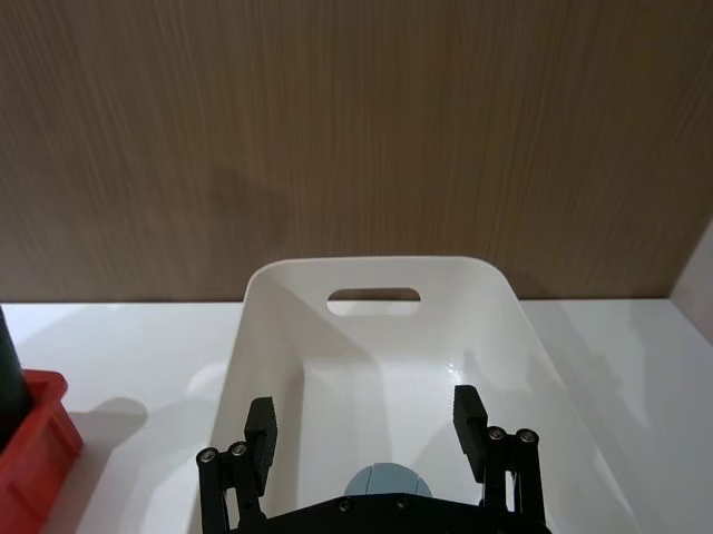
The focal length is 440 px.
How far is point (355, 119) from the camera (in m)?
0.38
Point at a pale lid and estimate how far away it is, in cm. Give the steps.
Position in the image: (387, 482)
Opposite edges: (351, 479), (424, 480)
Apparent size = √((424 - 351)² + (480 - 479)²) = 73 px
Physical size ≈ 4.1 cm
Depth = focal length · physical size / apparent size = 440 · 4.1 / 73 = 24.7 cm
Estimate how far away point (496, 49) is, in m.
0.34
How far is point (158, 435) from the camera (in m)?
0.36
